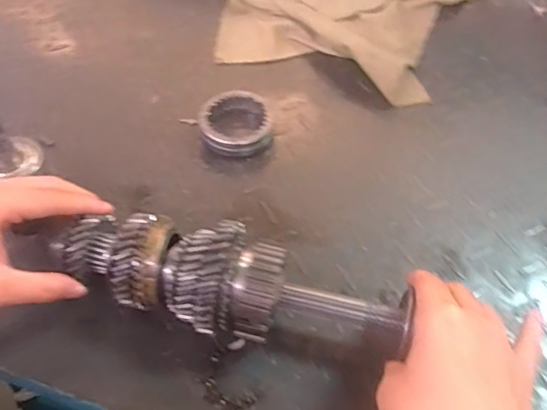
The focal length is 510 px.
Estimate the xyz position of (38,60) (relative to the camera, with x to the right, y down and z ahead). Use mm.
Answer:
(-262, -161, 564)

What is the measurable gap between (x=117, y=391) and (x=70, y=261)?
0.310 ft

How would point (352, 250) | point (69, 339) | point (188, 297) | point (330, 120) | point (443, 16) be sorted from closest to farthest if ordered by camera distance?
point (188, 297) → point (69, 339) → point (352, 250) → point (330, 120) → point (443, 16)

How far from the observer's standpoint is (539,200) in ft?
1.469

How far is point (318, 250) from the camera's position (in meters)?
0.416

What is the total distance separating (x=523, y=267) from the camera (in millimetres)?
408

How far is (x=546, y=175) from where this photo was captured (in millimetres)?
466

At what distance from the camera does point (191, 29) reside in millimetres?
590

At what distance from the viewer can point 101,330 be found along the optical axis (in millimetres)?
373

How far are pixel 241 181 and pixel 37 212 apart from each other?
0.609 feet

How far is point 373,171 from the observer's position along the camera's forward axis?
0.475 m

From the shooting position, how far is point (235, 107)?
1.657 feet

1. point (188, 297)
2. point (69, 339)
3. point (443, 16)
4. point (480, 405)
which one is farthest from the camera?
point (443, 16)

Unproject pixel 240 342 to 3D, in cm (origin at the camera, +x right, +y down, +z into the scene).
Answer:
(-2.4, 10.0, 36.7)

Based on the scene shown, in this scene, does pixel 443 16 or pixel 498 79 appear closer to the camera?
pixel 498 79

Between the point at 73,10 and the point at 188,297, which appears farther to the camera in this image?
the point at 73,10

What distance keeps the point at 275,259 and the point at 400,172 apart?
0.642 ft

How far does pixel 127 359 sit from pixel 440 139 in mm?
348

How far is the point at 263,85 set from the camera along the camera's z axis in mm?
532

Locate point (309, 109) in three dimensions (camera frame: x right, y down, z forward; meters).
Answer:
(0.037, -0.098, 0.518)

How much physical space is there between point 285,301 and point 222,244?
0.193ft

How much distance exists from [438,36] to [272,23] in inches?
7.62

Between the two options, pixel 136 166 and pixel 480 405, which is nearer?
pixel 480 405
